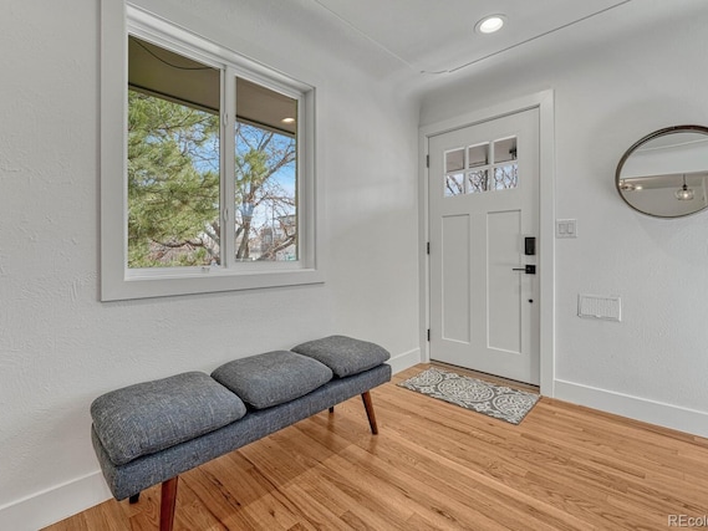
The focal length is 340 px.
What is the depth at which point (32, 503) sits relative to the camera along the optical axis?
1313 mm

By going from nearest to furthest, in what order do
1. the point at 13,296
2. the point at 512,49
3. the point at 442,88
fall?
1. the point at 13,296
2. the point at 512,49
3. the point at 442,88

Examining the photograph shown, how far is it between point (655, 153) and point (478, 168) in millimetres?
1106

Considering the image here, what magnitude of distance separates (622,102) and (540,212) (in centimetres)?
80

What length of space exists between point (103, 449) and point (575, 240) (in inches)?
111

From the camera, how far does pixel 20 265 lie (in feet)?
4.27

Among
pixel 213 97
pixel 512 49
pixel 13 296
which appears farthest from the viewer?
pixel 512 49

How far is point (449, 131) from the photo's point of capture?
118 inches

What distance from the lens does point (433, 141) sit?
3.13 metres

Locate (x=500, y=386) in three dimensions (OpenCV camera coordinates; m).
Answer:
(1.13, 0.93, 2.67)

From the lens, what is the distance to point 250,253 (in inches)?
83.6

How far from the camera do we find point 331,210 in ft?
8.05

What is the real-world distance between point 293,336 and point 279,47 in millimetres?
1798

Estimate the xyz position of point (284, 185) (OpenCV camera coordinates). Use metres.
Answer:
(-0.47, -0.53, 2.30)

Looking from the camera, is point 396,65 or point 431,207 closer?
point 396,65

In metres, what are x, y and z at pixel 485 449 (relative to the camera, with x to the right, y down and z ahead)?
(0.70, 0.98, 1.85)

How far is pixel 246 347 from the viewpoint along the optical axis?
77.8 inches

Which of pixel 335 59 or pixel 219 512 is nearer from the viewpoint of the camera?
pixel 219 512

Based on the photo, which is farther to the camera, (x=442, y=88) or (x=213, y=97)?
(x=442, y=88)

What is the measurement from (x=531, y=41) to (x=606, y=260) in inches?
60.2

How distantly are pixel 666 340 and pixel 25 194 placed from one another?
11.0ft

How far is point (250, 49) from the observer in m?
1.95

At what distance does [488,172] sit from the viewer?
282 cm
